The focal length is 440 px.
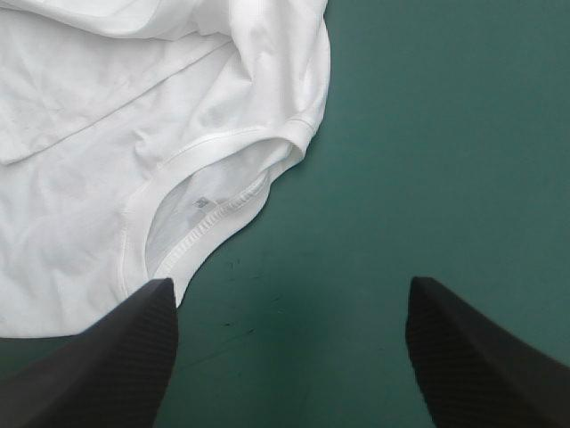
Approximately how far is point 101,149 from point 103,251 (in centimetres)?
8.7

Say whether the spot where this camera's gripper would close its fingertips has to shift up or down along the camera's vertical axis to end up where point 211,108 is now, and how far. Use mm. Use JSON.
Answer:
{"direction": "up", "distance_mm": 105}

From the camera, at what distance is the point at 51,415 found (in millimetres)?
62

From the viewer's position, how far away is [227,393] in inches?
13.51

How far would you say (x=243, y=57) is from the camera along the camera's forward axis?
37.9 centimetres

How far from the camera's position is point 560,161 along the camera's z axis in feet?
1.271

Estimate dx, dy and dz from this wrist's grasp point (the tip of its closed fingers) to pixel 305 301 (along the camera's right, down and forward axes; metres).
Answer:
(0.016, 0.056, 0.236)

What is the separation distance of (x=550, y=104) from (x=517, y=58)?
0.171 feet

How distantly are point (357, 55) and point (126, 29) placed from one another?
0.204m

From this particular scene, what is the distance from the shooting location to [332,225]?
37.2 centimetres

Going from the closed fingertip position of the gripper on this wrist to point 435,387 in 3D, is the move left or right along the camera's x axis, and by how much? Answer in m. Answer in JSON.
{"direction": "right", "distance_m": 0.034}

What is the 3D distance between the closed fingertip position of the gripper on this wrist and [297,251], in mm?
245

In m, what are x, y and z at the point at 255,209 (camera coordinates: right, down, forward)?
(-0.024, 0.013, 0.367)

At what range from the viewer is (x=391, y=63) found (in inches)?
15.94

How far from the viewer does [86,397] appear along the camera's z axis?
72 millimetres

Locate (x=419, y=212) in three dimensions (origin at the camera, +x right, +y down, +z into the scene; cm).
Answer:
(11.6, 1.6, 37.5)

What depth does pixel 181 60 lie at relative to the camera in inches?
15.24

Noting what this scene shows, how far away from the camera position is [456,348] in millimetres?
91

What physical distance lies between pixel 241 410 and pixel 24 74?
339 millimetres

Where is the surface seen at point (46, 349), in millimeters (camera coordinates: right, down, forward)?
(-184, 121, 345)

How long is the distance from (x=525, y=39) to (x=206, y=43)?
29.4 cm

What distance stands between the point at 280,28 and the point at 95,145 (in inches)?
7.43
